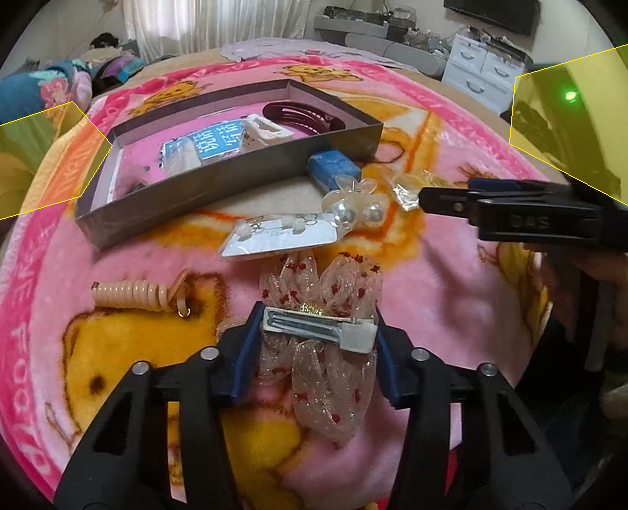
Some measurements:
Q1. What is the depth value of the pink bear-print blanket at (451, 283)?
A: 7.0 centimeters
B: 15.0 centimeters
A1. B

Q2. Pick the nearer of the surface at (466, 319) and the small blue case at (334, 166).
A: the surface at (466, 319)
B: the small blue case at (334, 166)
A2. A

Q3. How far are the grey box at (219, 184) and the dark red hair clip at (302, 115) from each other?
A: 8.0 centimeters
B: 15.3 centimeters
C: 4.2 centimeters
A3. B

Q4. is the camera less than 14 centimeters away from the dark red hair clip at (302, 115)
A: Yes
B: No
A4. B

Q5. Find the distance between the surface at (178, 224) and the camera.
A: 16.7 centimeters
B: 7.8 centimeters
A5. A

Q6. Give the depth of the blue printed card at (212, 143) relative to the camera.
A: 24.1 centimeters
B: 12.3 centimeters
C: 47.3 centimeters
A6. A

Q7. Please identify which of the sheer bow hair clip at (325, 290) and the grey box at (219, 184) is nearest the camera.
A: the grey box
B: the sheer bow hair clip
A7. B

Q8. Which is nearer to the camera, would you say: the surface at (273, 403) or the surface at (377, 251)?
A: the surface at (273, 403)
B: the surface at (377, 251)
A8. A

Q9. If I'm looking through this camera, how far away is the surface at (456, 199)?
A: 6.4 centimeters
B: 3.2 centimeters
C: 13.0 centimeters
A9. C

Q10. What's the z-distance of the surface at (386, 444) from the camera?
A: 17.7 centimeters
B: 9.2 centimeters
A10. B

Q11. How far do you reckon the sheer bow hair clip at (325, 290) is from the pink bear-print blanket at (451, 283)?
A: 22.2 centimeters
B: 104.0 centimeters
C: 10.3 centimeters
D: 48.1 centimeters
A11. C

